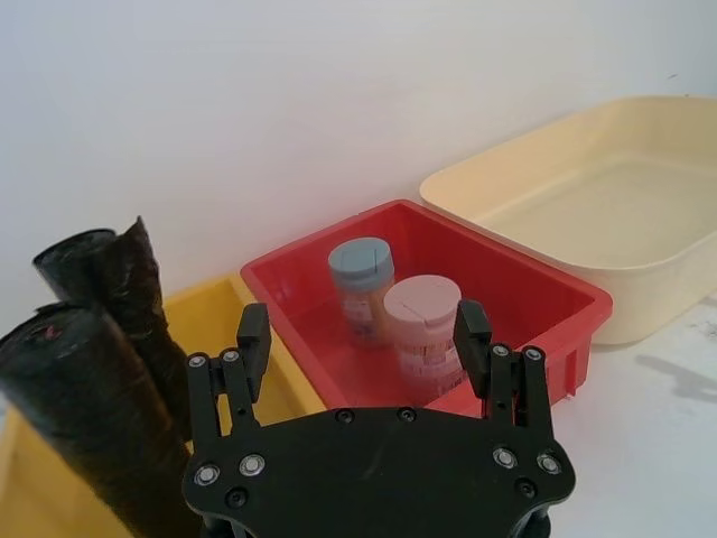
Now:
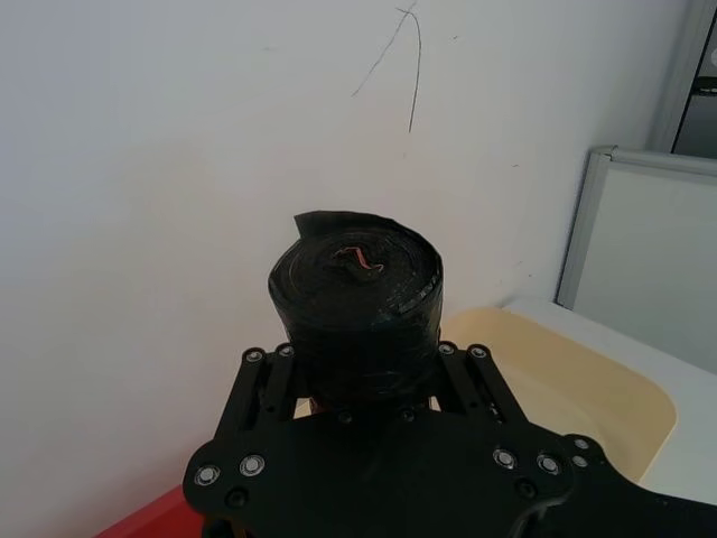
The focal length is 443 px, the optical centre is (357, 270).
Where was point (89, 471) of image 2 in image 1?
[270, 210]
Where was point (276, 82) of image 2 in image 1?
out of view
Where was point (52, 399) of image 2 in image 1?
[241, 137]
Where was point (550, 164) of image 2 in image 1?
out of view
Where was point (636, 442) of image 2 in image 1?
out of view
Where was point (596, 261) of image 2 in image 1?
out of view
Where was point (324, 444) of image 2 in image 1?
on the gripper
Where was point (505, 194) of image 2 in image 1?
out of view
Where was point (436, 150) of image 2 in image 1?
out of view
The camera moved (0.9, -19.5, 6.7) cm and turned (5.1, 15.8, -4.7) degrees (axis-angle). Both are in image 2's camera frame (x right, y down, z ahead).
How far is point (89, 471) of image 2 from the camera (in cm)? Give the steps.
In image 1: (270, 210)
Lens distortion: small
With the camera's turn undone = (270, 210) rotated by (-5.1, -15.8, 4.7) degrees = (138, 233)
Shift in y = 233 - 471 = -238 px
Pixels from centre = 233 - 270 = -37 px
Depth = (focal length * move down - pixels from centre * move ahead) / shift = (443 * (-19.5) - (-37) * 6.7) / (-238) = (-8638.5 - (-247.9)) / (-238) = -8390.6 / (-238) = 35.3 cm
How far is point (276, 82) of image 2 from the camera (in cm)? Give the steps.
In image 1: out of view, so can't triangulate
Depth by eye ≈ 32.8 cm
